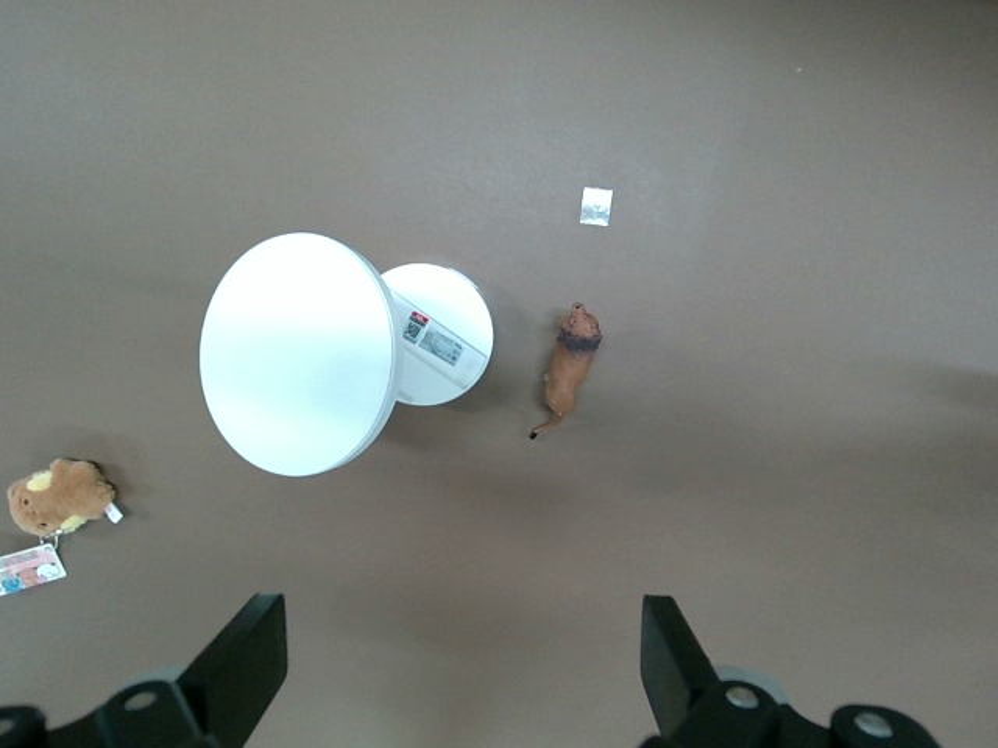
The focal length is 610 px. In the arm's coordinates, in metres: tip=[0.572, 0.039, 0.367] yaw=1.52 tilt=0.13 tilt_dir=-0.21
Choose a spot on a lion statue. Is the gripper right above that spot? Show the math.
Lion statue: pixel (569, 373)
Where the gripper would land: (500, 360)
Error right in the picture: about 0.056 m
Error up in the picture: about -0.001 m
Picture right, in the arm's axes = (cos(yaw), sin(yaw)) = (cos(1.52), sin(1.52)) = (0.051, 0.999)
Picture up, in the arm's axes = (-sin(yaw), cos(yaw)) = (-0.999, 0.051)
Move = error right * picture right + error up * picture up = 0.056 * (0.051, 0.999) + (-0.001) * (-0.999, 0.051) = (0.004, 0.056) m
Goal = tip + move = (0.572, 0.039) + (0.004, 0.056) = (0.576, 0.095) m
Length of the move = sqrt(0.004^2 + 0.056^2) = 0.056 m
Lined up (within 0.02 m)? 0.056 >= 0.02, so no
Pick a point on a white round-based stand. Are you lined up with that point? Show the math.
White round-based stand: pixel (336, 351)
Where the gripper would land: (500, 360)
Error right in the picture: about -0.069 m
Error up in the picture: about 0.051 m
Picture right, in the arm's axes = (cos(yaw), sin(yaw)) = (cos(1.52), sin(1.52)) = (0.051, 0.999)
Picture up, in the arm's axes = (-sin(yaw), cos(yaw)) = (-0.999, 0.051)
Move = error right * picture right + error up * picture up = -0.069 * (0.051, 0.999) + 0.051 * (-0.999, 0.051) = (-0.054, -0.066) m
Goal = tip + move = (0.572, 0.039) + (-0.054, -0.066) = (0.518, -0.027) m
Length of the move = sqrt((-0.054)^2 + (-0.066)^2) = 0.085 m
Lined up (within 0.02 m)? 0.085 >= 0.02, so no
